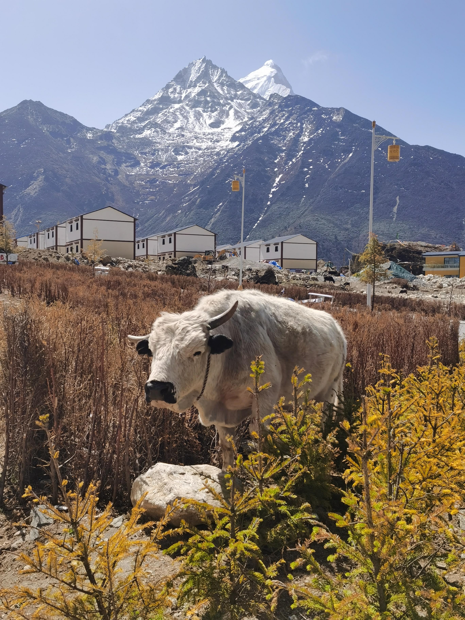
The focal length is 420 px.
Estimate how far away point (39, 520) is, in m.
2.93
